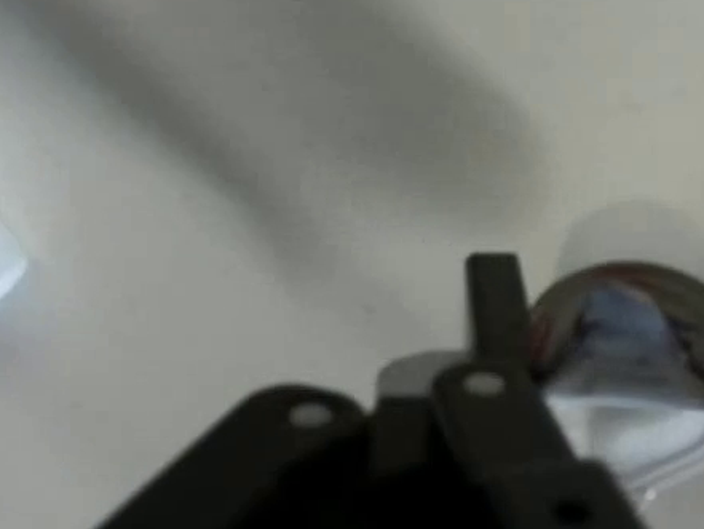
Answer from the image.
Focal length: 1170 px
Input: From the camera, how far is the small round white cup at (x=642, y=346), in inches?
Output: 6.0 in
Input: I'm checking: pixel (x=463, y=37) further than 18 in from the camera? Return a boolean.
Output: false
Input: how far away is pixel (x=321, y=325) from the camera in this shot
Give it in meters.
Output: 0.221 m
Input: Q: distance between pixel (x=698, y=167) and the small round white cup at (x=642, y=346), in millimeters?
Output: 53 mm
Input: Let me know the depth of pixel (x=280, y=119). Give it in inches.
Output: 8.0 in
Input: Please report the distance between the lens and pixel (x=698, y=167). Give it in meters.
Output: 0.194 m
